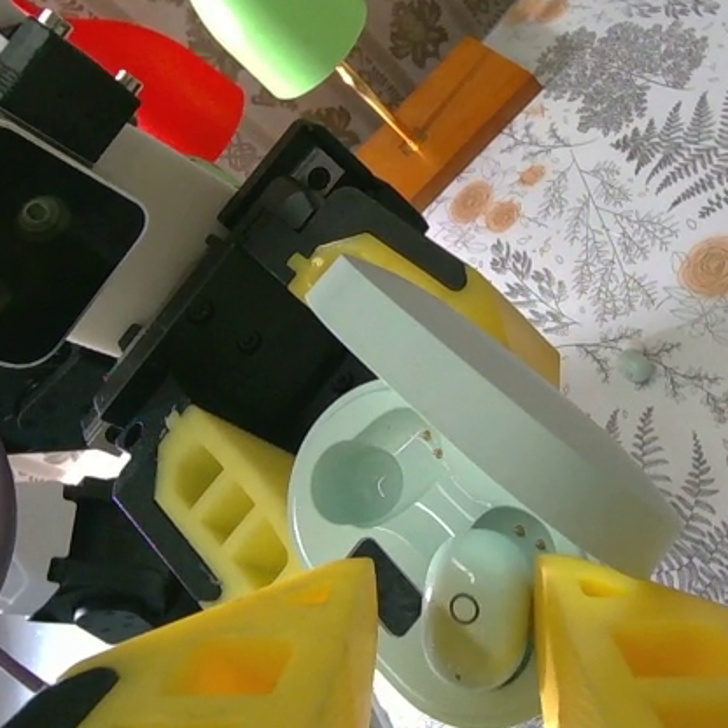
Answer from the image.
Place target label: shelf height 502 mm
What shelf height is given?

502 mm

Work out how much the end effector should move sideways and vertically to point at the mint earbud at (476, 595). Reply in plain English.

The in-plane displacement between the gripper axis and the mint earbud at (476, 595) amounts to 3 mm right and 2 mm down.

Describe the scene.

Yellow gripper fingers are around a pale mint earbud at an open charging case, which another black and yellow gripper appears to hold. Behind them are a floral-patterned surface, a wooden-looking block, and red and green objects. Black and white robot parts fill the left side.

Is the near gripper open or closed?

Partly open, around an earbud.

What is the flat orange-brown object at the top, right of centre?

It is an orange-brown block that looks like wood, with a thin gold-coloured rod reaching it.

